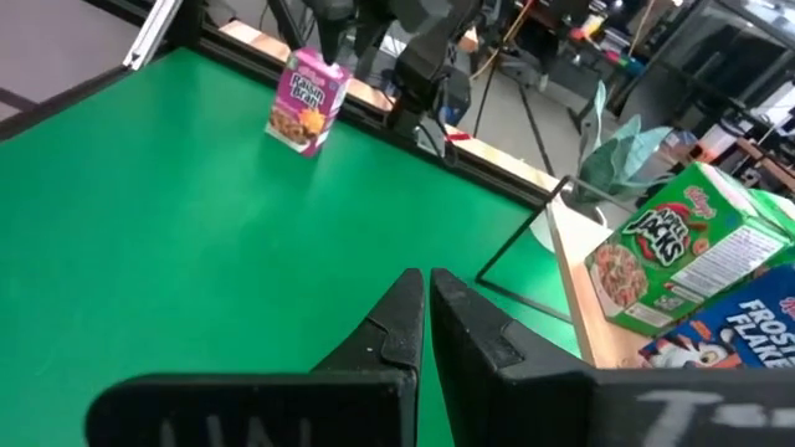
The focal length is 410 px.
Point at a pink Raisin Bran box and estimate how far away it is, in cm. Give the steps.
Location: (313, 82)
Endpoints: (278, 88), (336, 115)
Size in pixels = √((336 - 278)² + (115 - 88)²) = 64 px
True size ≈ 7.9 cm
Depth = focal length · true size / size in pixels = 410 · 7.9 / 64 = 50.6 cm
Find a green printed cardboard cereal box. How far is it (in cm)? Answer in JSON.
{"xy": [697, 240], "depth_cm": 27.4}
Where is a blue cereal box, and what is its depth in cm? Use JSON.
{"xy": [738, 334], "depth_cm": 22.4}
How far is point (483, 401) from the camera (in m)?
0.06
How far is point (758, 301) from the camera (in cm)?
22.5
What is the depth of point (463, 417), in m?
0.07
